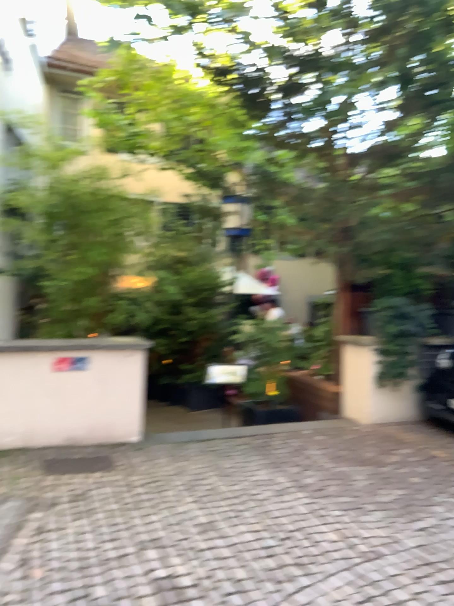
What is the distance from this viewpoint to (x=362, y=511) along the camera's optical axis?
3.44 metres

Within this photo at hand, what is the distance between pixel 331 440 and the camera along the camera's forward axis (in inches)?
193

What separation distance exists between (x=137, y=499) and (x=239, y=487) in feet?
2.46

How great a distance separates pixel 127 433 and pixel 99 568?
207 cm

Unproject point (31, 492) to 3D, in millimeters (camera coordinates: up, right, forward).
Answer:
(-1293, -1290, 3365)

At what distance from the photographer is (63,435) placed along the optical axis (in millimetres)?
4410

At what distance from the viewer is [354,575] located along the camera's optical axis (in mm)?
2662

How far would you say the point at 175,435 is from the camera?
4.77 metres

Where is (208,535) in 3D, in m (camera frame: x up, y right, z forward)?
(-1.39, -0.10, 2.96)

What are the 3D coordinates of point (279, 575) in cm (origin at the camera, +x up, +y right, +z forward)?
(-143, 27, 262)

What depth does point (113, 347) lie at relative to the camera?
4.57 m

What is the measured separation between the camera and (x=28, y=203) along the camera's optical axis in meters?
4.70

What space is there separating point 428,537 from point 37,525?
2333 millimetres

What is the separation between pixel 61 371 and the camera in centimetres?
437

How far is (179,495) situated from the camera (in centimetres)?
349
